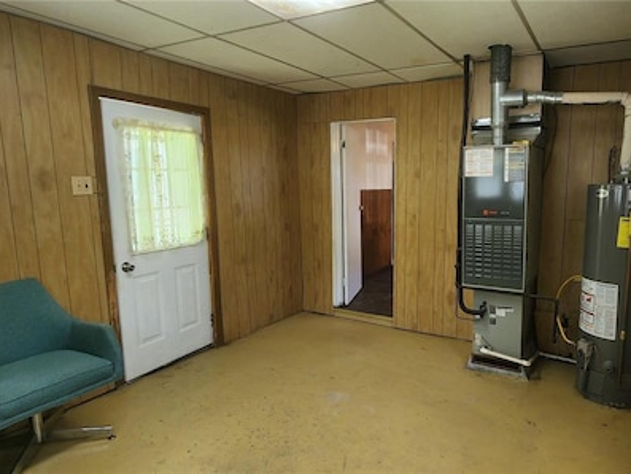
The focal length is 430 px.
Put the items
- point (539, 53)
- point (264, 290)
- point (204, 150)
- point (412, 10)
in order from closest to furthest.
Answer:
point (412, 10), point (539, 53), point (204, 150), point (264, 290)

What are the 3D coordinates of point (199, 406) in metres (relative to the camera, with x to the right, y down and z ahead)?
(-0.68, 1.04, 2.82)

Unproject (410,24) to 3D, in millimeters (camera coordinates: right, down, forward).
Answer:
(526, -1149, 2281)

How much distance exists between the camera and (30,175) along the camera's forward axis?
269 cm

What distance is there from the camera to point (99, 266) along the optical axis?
3020 mm

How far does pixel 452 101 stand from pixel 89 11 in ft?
7.94

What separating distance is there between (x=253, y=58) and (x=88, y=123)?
1099mm

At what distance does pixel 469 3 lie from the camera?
6.49 ft

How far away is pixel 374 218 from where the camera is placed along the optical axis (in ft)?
18.8

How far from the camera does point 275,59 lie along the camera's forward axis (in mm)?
3093

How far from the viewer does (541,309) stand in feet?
10.3

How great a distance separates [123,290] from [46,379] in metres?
0.90

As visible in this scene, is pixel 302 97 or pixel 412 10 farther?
pixel 302 97

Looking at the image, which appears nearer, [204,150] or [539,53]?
[539,53]

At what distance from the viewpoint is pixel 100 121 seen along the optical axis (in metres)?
2.96

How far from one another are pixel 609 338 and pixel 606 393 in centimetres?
35

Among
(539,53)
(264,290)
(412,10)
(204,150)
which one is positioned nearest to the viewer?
(412,10)

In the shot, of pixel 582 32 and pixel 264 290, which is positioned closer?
pixel 582 32

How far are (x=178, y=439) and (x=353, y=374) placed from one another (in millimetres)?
1167

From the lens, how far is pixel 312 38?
2.60 meters

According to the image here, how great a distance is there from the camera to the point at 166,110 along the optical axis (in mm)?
3306

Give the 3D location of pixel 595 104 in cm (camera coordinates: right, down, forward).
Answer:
(182, -87, 254)

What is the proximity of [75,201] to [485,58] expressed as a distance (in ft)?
9.01
